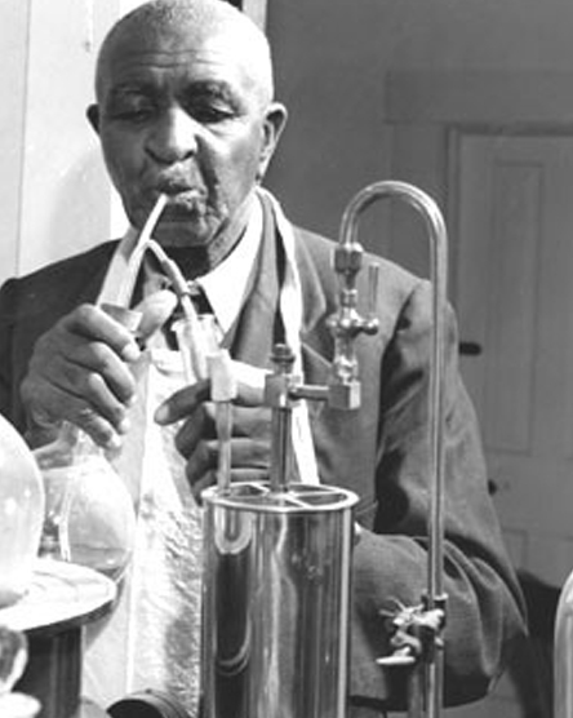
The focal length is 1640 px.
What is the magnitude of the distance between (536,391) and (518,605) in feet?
7.05

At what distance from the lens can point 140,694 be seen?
3.95 feet

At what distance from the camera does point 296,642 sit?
1.11 m

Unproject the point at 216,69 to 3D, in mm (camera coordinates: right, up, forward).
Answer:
(-68, 281, 1587)

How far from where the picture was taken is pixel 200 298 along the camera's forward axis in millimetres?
1628

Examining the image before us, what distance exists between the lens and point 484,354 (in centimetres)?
376

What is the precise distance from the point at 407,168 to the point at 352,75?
0.84ft

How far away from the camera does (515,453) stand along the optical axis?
12.7 feet

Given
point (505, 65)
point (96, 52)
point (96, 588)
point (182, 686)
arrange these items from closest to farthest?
point (96, 588), point (182, 686), point (96, 52), point (505, 65)

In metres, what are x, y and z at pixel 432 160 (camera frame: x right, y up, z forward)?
(0.34, 0.46, 3.83)

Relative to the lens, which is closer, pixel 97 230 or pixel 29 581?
pixel 29 581

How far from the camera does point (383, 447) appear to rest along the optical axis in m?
1.63

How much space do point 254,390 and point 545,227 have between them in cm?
242

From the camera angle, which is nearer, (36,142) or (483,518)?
(483,518)

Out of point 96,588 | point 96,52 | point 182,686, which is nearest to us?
point 96,588

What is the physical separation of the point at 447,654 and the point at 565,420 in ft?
7.43

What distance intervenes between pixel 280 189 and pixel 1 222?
4.66ft

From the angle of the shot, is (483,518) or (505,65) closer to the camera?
(483,518)

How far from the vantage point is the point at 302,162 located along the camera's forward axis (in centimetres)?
350

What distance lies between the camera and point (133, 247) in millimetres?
1651

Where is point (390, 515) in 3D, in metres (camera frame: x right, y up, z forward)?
(0.10, -0.15, 1.61)

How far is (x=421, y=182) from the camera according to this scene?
3.87 metres

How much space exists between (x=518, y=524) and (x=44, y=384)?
264 centimetres
